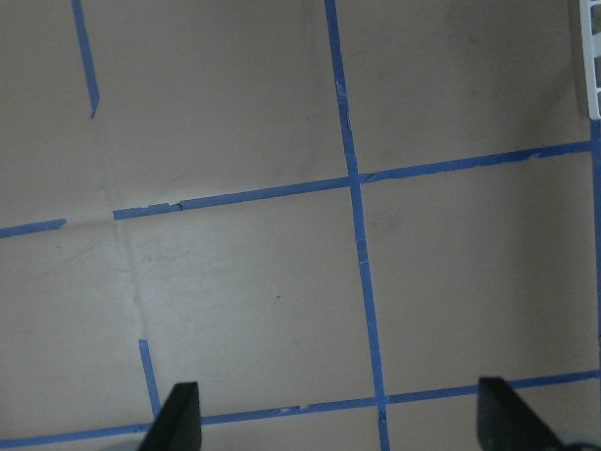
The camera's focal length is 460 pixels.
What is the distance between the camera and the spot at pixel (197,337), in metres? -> 0.490 metres
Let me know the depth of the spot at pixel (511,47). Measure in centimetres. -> 43.2 centimetres
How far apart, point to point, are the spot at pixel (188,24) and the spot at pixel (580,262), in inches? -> 18.0 inches
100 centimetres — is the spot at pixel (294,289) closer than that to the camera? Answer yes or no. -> yes
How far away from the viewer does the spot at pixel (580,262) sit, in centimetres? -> 46.9 centimetres
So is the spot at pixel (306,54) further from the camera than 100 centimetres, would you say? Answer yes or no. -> no
